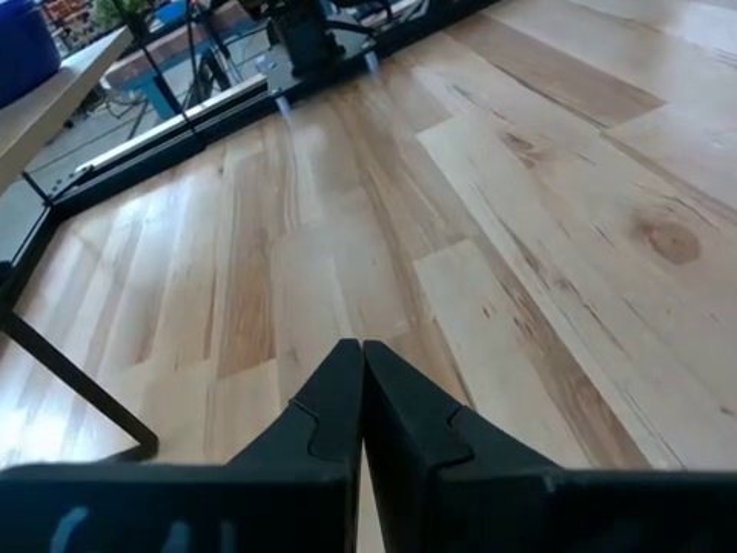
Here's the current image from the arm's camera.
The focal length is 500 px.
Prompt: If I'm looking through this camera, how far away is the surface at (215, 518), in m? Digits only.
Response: 0.034

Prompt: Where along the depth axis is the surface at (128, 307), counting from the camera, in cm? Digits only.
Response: 36.9

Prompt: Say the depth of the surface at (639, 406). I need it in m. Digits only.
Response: 0.189

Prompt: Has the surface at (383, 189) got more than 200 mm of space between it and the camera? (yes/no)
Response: yes

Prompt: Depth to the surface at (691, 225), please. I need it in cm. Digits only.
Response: 24.3

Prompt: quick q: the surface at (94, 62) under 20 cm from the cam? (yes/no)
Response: no

